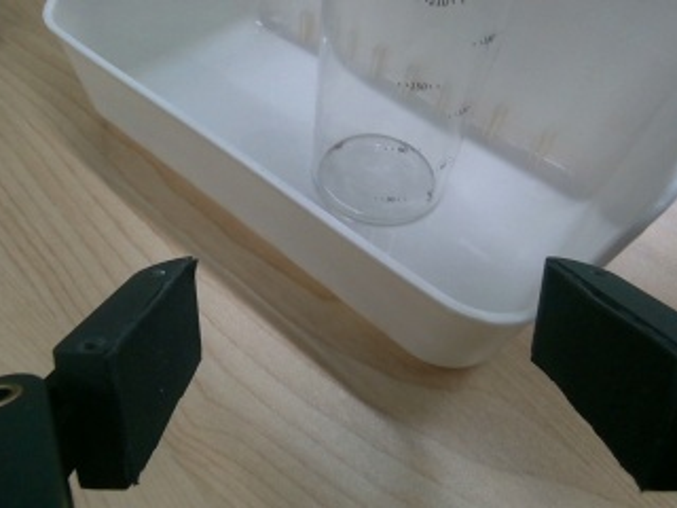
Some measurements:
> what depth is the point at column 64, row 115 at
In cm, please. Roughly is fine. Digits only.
23
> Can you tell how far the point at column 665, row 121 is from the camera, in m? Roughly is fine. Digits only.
0.17
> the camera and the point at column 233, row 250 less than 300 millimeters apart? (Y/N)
Y
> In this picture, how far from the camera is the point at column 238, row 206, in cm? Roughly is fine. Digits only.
17
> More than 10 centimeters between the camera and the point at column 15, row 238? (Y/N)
Y
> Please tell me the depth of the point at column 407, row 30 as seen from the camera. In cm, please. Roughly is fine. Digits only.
13
